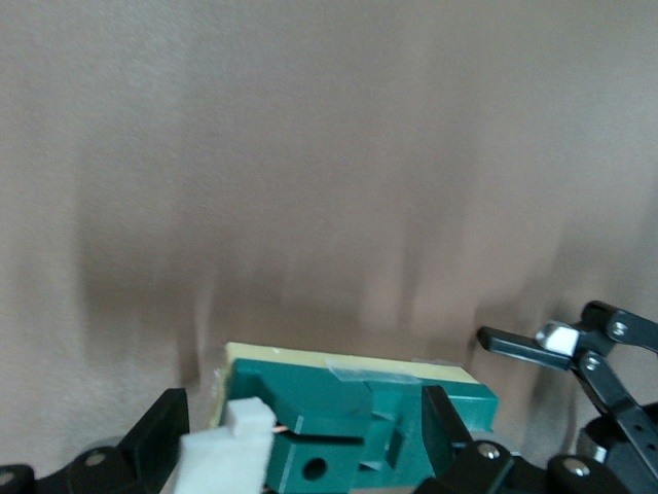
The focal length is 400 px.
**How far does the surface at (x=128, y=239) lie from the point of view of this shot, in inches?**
5.6 inches.

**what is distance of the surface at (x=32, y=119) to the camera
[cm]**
12.7 centimetres.

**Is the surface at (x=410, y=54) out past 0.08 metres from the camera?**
Yes.

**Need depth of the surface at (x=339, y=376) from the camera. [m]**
0.155 metres.

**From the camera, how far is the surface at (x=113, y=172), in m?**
0.137 metres.

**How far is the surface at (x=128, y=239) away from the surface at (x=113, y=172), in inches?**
0.9 inches.

